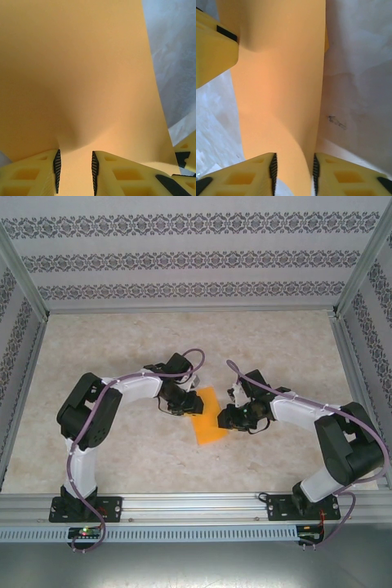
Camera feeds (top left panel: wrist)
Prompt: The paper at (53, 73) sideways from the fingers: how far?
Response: left: 1.1 cm

